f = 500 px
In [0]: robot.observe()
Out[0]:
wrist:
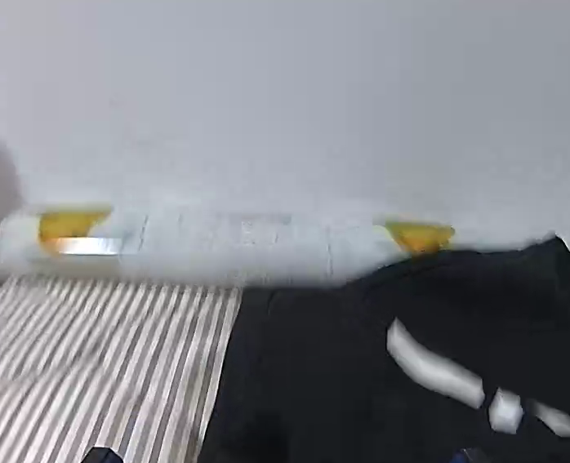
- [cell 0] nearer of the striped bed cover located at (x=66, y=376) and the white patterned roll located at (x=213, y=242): striped bed cover
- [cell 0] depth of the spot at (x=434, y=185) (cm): 37.4
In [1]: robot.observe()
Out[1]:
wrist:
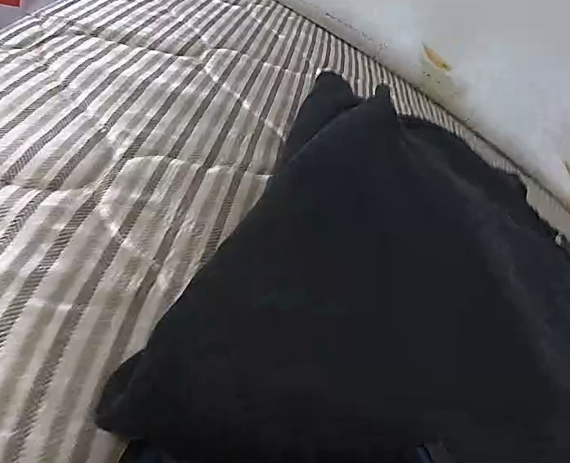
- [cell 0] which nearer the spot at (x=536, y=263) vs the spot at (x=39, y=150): spot at (x=536, y=263)
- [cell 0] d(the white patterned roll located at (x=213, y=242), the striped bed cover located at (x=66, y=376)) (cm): 14.6
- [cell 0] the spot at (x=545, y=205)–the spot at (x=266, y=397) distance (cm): 28.4
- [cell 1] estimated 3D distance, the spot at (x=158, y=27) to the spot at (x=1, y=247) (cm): 21.0
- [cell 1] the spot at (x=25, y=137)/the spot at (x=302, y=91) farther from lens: spot at (x=302, y=91)
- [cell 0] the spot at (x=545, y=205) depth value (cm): 36.6
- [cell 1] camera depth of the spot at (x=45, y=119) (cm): 18.7
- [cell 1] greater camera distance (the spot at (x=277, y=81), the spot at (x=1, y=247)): spot at (x=277, y=81)
